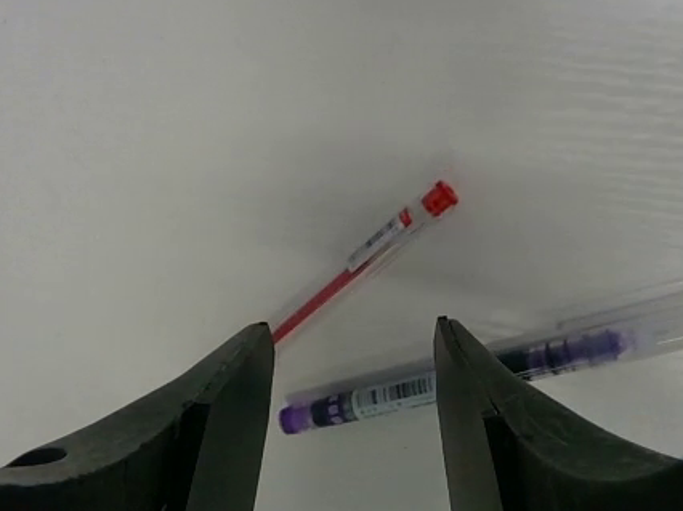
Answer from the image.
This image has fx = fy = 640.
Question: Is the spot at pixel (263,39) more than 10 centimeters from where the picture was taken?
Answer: Yes

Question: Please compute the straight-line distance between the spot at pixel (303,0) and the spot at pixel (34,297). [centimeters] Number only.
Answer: 14.9

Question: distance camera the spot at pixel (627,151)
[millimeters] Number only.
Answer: 163

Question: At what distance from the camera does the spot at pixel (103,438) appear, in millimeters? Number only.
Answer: 84

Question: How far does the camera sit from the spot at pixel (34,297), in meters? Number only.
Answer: 0.241

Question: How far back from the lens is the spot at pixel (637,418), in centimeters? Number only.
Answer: 17.9

